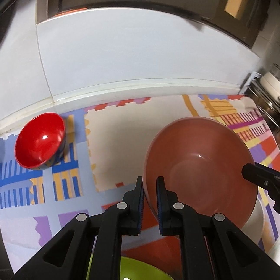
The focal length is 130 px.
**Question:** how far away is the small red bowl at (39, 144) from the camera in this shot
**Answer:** 22.3 cm

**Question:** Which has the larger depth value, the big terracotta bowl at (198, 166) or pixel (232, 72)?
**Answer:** pixel (232, 72)

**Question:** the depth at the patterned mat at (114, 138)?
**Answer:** 27.3 cm

